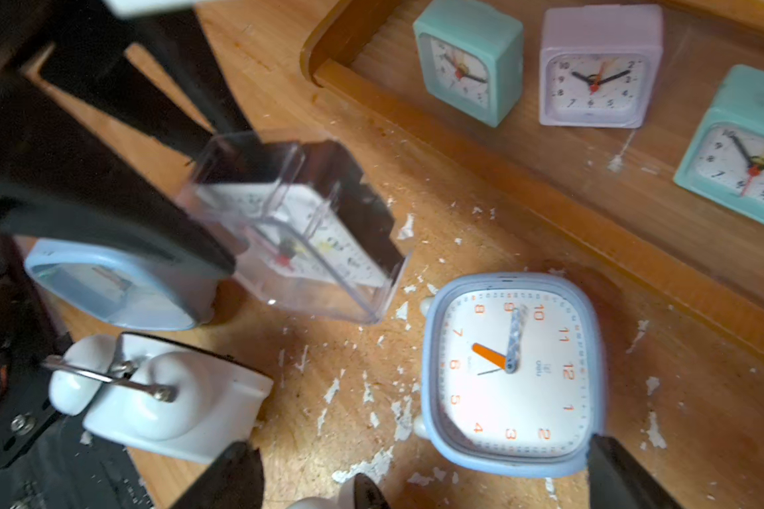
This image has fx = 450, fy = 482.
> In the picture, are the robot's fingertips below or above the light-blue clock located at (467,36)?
Below.
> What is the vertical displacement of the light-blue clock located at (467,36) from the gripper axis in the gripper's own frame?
0.057 m up.
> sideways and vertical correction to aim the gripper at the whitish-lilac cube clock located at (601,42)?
0.092 m right / 0.057 m up.
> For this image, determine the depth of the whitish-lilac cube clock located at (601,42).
About 0.232 m.
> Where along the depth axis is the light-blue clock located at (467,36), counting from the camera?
About 0.255 m.
